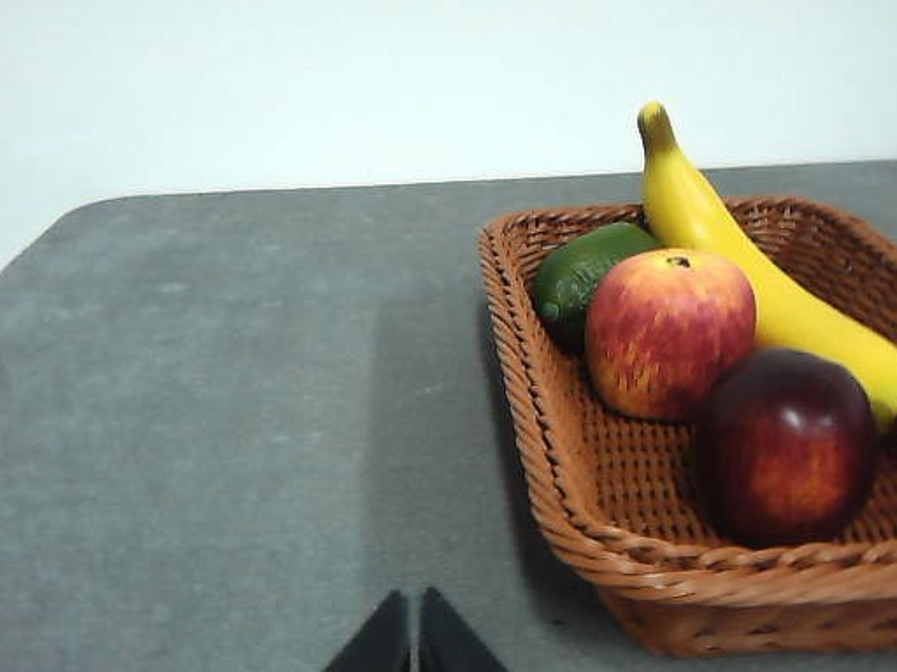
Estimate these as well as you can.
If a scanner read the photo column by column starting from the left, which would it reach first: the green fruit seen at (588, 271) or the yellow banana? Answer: the green fruit
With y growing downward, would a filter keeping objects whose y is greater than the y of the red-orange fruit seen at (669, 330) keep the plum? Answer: yes
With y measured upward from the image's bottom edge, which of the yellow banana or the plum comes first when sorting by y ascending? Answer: the plum
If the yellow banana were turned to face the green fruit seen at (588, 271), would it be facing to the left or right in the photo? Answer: left
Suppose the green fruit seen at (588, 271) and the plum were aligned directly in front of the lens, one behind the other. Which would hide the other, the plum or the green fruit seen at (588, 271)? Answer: the plum
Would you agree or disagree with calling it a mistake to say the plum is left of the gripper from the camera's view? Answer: agree
